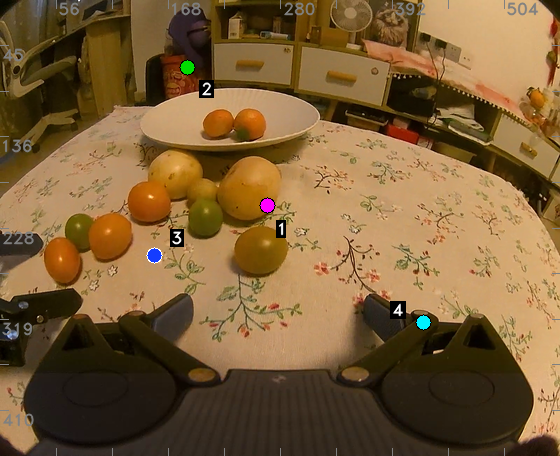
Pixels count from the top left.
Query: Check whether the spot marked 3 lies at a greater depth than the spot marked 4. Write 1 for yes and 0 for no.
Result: 1
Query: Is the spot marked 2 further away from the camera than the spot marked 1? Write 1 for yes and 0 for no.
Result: 1
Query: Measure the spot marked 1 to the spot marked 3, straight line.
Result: 0.090 m
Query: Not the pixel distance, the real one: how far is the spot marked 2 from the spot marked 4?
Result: 1.405 m
